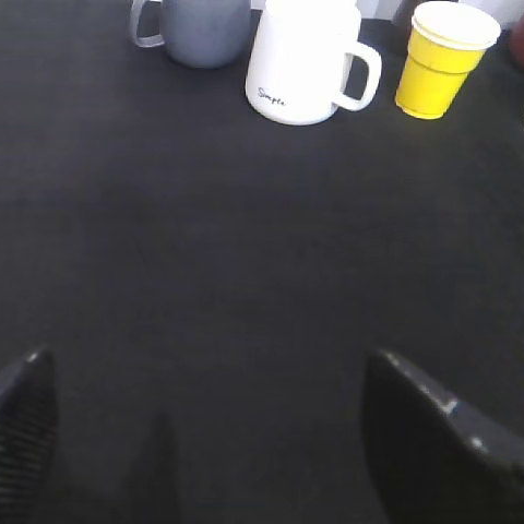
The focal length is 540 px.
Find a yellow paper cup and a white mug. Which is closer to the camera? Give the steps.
Yellow paper cup: at (453, 33), depth ≈ 47.6 cm
White mug: at (306, 46), depth ≈ 42.1 cm
Comparison: 42.1 < 47.6
Closer to the camera: white mug
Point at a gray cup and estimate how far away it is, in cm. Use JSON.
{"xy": [203, 32], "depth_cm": 47.8}
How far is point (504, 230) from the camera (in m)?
0.394
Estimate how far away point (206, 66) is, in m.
0.504
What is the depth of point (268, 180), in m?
0.413
